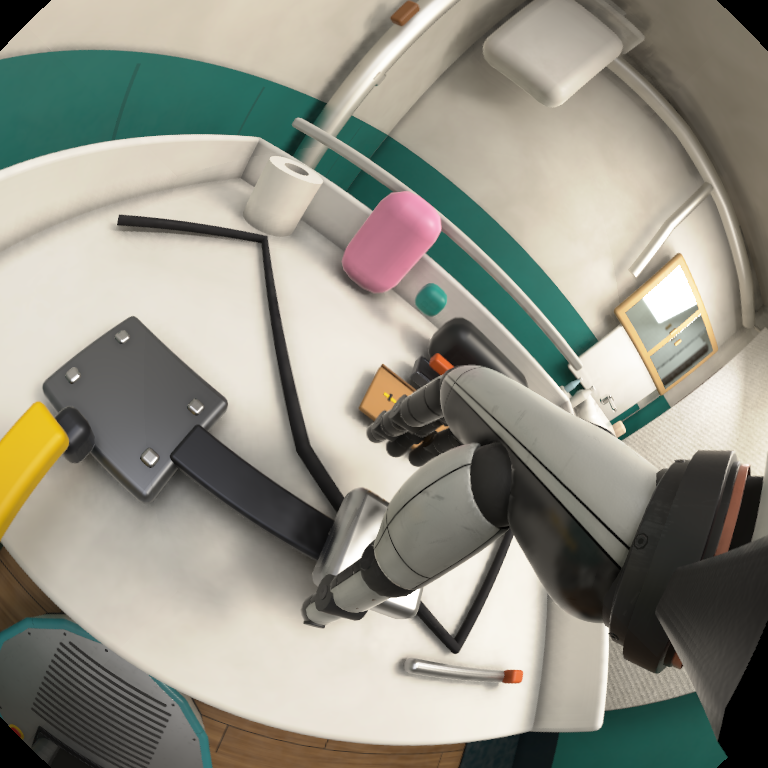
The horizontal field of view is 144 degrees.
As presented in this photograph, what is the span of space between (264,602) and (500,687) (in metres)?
0.332

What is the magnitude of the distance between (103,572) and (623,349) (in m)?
2.257

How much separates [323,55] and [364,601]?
41.41 inches

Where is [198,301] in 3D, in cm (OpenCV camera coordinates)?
(-22.5, -10.0, 31.5)

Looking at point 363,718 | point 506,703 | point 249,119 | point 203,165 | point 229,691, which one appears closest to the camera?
point 229,691

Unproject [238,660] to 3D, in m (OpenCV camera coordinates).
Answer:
(-0.111, 0.211, 0.146)

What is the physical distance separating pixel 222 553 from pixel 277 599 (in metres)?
0.059

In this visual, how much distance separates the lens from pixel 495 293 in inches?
67.33

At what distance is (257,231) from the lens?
1.535 feet

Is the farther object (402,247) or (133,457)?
(402,247)

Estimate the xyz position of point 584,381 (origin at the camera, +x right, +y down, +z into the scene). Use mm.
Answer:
(1340, -17, 1745)

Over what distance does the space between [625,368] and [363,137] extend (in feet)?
6.750

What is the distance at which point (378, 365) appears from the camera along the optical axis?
458 mm

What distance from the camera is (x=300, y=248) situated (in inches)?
20.38

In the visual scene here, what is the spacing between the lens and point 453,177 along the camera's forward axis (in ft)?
4.526

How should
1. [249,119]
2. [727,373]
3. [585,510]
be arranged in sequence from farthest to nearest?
1. [727,373]
2. [249,119]
3. [585,510]

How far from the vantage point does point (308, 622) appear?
0.475 feet

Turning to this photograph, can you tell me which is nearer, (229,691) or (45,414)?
(45,414)

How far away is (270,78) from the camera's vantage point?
431 mm

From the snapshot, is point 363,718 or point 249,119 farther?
point 249,119

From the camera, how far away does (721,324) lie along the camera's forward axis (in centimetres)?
120.6

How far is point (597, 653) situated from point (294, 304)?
0.687 meters

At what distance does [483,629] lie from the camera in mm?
285
